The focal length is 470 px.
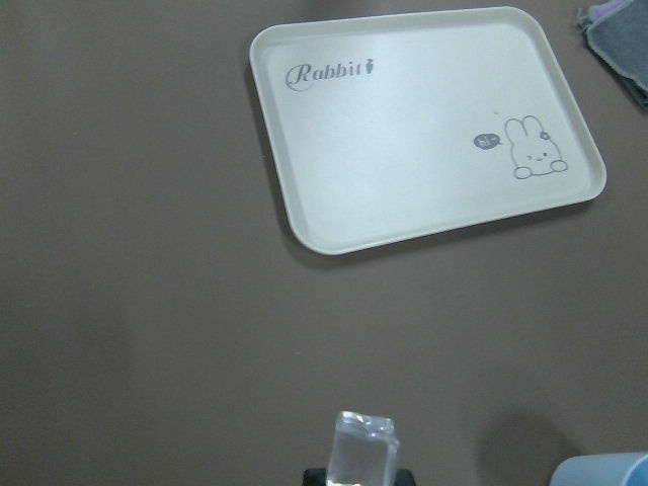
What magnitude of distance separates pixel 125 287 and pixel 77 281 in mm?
32

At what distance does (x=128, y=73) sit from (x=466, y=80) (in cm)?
31.3

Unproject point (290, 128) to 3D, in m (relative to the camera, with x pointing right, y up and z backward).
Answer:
(-0.030, 0.101, -0.406)

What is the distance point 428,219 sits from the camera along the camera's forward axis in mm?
401

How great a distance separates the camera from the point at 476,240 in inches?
16.00

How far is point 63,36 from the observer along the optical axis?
39.3cm

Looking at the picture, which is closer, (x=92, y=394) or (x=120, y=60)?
(x=92, y=394)

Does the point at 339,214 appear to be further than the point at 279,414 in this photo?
Yes

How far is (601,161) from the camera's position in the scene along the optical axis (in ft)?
1.496

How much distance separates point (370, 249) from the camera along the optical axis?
38.4 centimetres

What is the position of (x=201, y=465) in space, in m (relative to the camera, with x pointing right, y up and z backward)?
(-0.080, -0.143, -0.307)

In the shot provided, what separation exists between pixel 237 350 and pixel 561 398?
25.7cm

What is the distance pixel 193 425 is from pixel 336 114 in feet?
0.910

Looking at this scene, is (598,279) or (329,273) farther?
(598,279)

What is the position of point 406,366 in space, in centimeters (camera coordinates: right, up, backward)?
(6.2, -9.1, -35.7)

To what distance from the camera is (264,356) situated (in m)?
0.338

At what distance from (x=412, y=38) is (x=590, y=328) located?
1.041 ft

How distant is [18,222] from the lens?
1.104 feet

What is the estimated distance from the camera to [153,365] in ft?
1.057

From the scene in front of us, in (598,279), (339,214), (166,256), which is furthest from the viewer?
(598,279)

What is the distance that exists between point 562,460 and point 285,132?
0.340 metres

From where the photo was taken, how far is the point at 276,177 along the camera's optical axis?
38.8 centimetres

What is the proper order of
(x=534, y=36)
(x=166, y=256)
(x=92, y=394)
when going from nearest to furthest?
1. (x=92, y=394)
2. (x=166, y=256)
3. (x=534, y=36)
